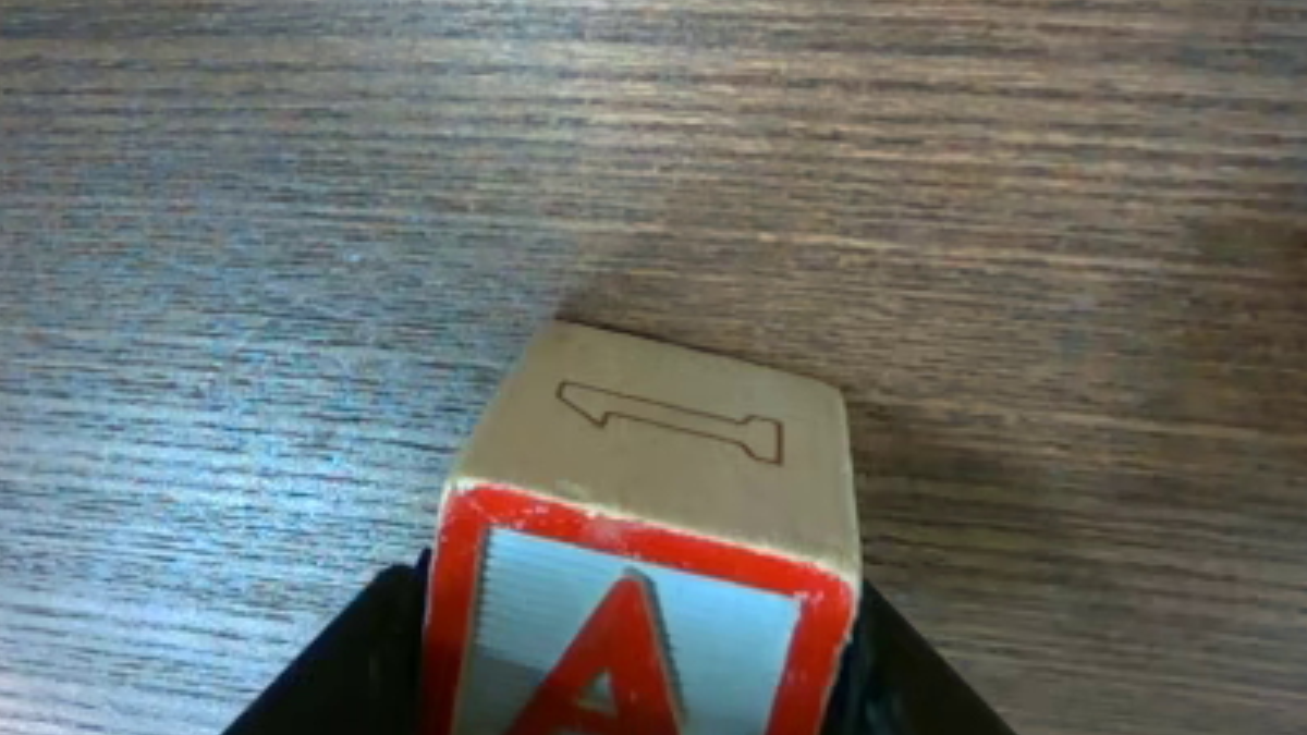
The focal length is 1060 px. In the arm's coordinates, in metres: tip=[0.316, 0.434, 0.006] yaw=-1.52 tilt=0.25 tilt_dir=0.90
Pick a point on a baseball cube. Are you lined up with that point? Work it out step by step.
Baseball cube: at (648, 560)
Spot straight below the gripper: (618, 614)
Offset right in the image: about 0.005 m
Offset up in the image: about 0.016 m
Image right, in the arm's axes = (cos(yaw), sin(yaw)) = (cos(-1.52), sin(-1.52)) = (0.051, -0.999)
Image up, in the arm's axes = (-sin(yaw), cos(yaw)) = (0.999, 0.051)
Move = offset right * image right + offset up * image up = 0.005 * (0.051, -0.999) + 0.016 * (0.999, 0.051) = (0.016, -0.004) m
New position = tip + move = (0.316, 0.434) + (0.016, -0.004) = (0.332, 0.430) m
Distance to move = sqrt(0.016^2 + (-0.004)^2) = 0.016 m
Lined up (within 0.02 m)? 0.016 < 0.02, so yes
